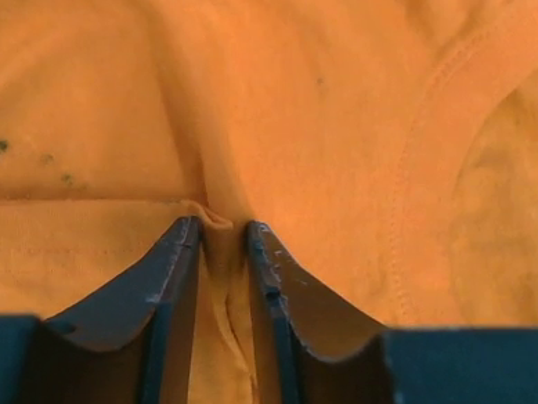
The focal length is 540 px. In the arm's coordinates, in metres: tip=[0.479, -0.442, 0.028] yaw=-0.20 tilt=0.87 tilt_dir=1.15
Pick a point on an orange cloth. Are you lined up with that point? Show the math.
Orange cloth: pixel (360, 42)
Going straight down, the gripper lands at: (219, 237)
Gap right in the image ≈ 0.042 m
Gap up in the image ≈ 0.056 m
Image right, in the arm's axes = (cos(yaw), sin(yaw)) = (cos(-0.20), sin(-0.20)) = (0.980, -0.199)
Image up, in the arm's axes = (-sin(yaw), cos(yaw)) = (0.199, 0.980)
Move = gap right × image right + gap up × image up = 0.042 × (0.980, -0.199) + 0.056 × (0.199, 0.980) = (0.052, 0.047) m
New position = tip + move = (0.479, -0.442) + (0.052, 0.047) = (0.531, -0.395) m
Length of the move = √(0.052² + 0.047²) = 0.070 m
Lined up (within 0.02 m)? 0.070 ≥ 0.02, so no
